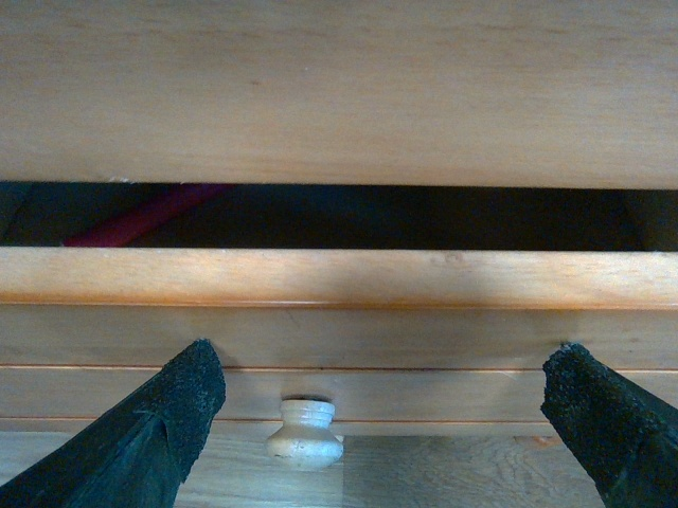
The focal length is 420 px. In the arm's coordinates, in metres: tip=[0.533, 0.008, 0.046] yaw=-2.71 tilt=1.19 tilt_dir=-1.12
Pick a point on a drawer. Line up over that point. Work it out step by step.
Drawer: pixel (339, 277)
Spot straight below the gripper: (372, 353)
Gap right in the image ≈ -0.008 m
Gap up in the image ≈ 0.000 m
Image right, in the arm's axes = (cos(yaw), sin(yaw)) = (cos(-2.71), sin(-2.71)) = (-0.908, -0.418)
Image up, in the arm's axes = (-sin(yaw), cos(yaw)) = (0.418, -0.908)
Move = gap right × image right + gap up × image up = -0.008 × (-0.908, -0.418) + 0.000 × (0.418, -0.908) = (0.007, 0.003) m
Target = tip + move = (0.533, 0.008) + (0.007, 0.003) = (0.540, 0.011) m
Distance to move = √(0.007² + 0.003²) = 0.008 m
Lined up before moving (within 0.02 m)? 0.008 < 0.02, so yes
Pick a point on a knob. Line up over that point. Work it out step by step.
Knob: pixel (304, 432)
Spot straight below the gripper: (372, 353)
Gap right in the image ≈ -0.019 m
Gap up in the image ≈ -0.010 m
Image right, in the arm's axes = (cos(yaw), sin(yaw)) = (cos(-2.71), sin(-2.71)) = (-0.908, -0.418)
Image up, in the arm's axes = (-sin(yaw), cos(yaw)) = (0.418, -0.908)
Move = gap right × image right + gap up × image up = -0.019 × (-0.908, -0.418) + (-0.010) × (0.418, -0.908) = (0.013, 0.017) m
Target = tip + move = (0.533, 0.008) + (0.013, 0.017) = (0.546, 0.025) m
Distance to move = √(0.013² + 0.017²) = 0.021 m
Lined up before moving (within 0.02 m)? 0.021 ≥ 0.02, so no
